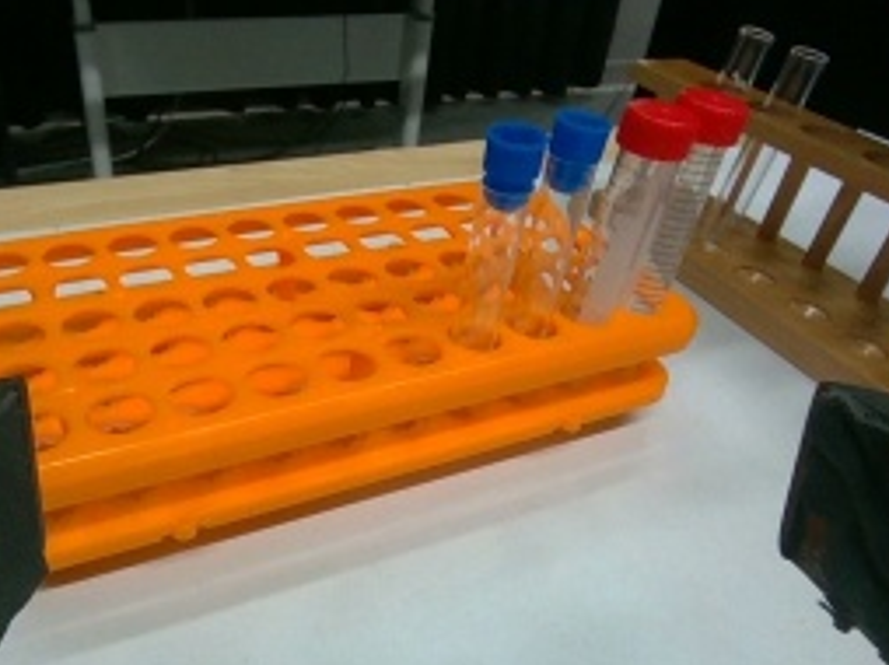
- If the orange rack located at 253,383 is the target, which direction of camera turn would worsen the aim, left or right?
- right
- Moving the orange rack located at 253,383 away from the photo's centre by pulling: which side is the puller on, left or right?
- left
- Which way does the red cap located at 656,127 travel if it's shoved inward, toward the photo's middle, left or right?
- left
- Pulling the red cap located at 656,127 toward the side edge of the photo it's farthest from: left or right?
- left
